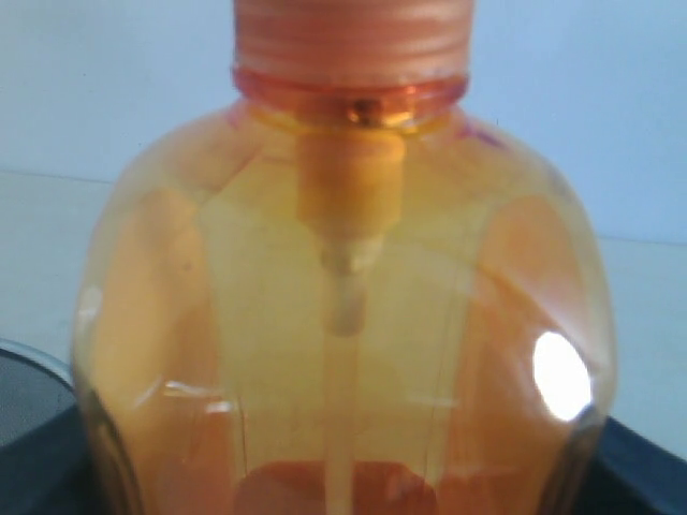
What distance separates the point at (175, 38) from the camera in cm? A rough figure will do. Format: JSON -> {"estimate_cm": 47}
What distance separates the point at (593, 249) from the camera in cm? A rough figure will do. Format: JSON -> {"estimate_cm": 45}
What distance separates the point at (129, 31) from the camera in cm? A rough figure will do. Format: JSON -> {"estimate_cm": 48}
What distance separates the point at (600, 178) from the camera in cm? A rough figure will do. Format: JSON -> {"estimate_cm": 46}
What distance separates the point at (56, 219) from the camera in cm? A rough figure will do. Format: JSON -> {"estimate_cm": 49}
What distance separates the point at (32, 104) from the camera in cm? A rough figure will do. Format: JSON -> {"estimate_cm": 53}
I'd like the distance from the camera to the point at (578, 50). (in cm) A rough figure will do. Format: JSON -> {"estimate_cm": 42}
